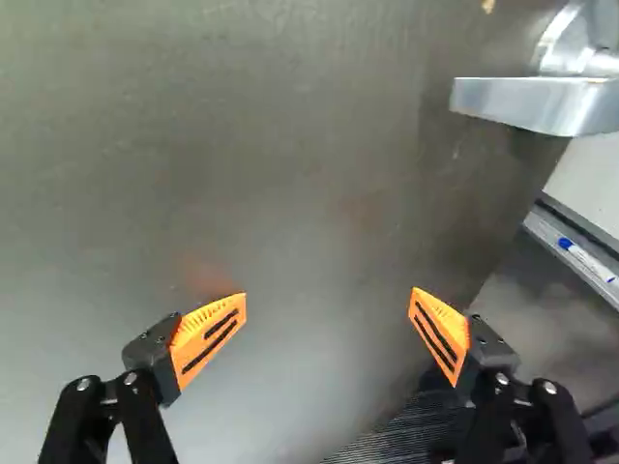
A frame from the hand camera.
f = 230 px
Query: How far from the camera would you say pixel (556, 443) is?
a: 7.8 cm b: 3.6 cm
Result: a
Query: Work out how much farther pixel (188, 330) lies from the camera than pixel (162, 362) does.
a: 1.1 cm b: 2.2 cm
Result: b
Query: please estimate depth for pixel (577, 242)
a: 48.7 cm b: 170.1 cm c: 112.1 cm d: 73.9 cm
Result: a
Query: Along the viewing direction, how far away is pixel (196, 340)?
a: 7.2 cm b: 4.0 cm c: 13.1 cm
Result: c
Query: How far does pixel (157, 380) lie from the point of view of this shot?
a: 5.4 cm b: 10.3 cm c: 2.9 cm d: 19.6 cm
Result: b
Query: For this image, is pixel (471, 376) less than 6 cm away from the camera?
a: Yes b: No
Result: b
